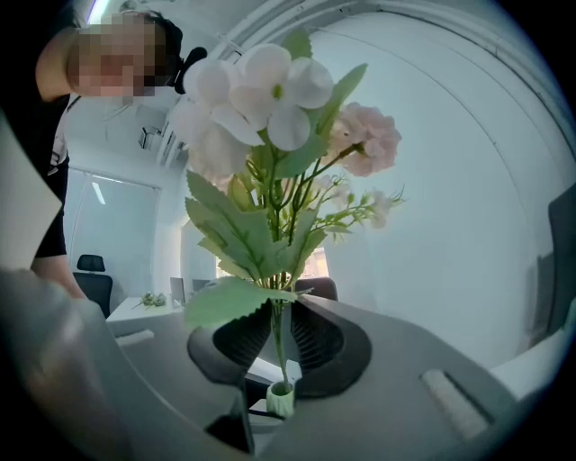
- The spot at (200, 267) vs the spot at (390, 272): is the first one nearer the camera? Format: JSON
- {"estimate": false}
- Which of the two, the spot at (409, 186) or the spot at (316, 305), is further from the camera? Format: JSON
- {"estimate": "spot at (409, 186)"}
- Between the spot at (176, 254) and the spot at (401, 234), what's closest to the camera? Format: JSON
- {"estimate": "spot at (401, 234)"}
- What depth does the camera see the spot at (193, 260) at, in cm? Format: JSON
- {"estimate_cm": 119.6}
